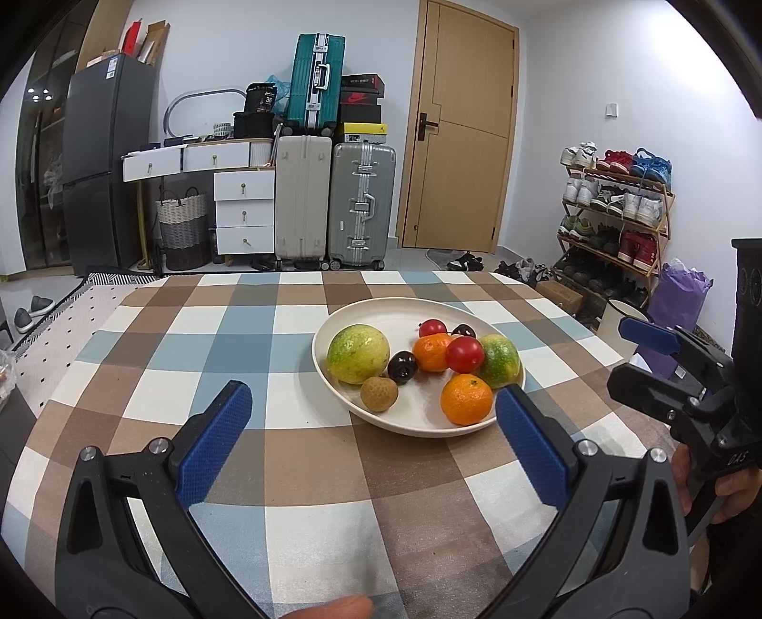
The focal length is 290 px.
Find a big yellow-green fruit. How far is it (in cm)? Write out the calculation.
Position in the image: (358, 354)
Opposite edges: (348, 383), (368, 325)
Size in pixels = √((368 − 348)² + (383 − 325)²) = 61 px
True size ≈ 5.7 cm
Depth = focal length × true size / size in pixels = 290 × 5.7 / 61 = 27.1 cm
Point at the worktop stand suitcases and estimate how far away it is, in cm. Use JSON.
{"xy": [362, 205], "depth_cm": 178.2}
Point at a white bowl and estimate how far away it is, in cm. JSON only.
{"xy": [381, 314], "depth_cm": 38.8}
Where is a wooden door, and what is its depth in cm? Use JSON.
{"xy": [465, 124], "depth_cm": 216.3}
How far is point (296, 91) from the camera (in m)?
1.430
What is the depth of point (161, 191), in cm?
155.8
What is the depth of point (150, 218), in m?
1.616
